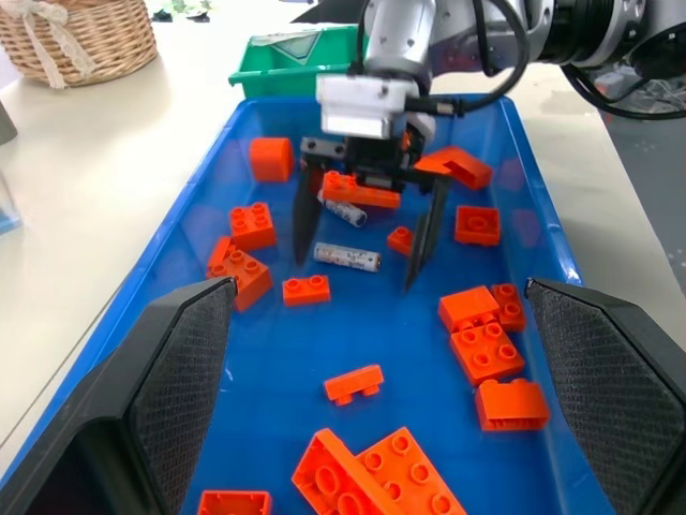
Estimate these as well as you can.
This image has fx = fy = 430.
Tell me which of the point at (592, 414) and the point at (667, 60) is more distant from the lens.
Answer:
the point at (667, 60)
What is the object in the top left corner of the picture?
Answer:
a wicker basket
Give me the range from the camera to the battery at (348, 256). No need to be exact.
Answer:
28 centimetres
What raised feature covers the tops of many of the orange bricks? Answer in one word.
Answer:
studs
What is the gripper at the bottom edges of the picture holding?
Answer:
nothing
